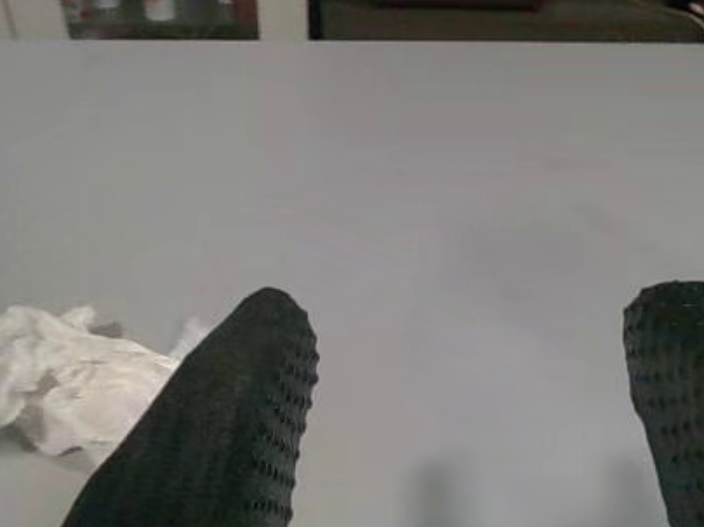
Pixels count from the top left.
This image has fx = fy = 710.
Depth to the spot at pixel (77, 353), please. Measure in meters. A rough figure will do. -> 0.23 meters
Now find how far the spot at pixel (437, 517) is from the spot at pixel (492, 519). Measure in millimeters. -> 16 millimeters
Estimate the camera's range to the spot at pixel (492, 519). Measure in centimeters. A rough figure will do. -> 19 centimeters
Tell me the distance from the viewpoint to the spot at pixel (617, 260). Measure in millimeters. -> 298 millimeters
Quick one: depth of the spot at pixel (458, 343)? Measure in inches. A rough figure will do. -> 10 inches
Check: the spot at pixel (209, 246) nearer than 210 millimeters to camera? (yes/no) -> no
